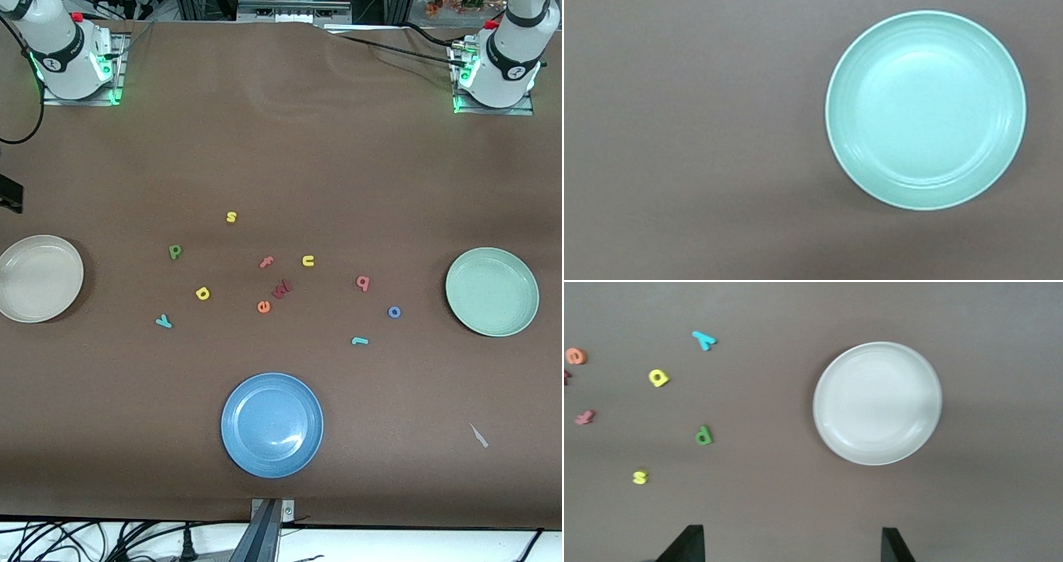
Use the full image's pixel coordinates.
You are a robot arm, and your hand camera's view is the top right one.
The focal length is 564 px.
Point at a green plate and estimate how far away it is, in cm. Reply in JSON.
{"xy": [926, 111], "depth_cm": 57.4}
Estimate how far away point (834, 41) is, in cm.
56.6
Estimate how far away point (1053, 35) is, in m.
0.57
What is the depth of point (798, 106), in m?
0.58
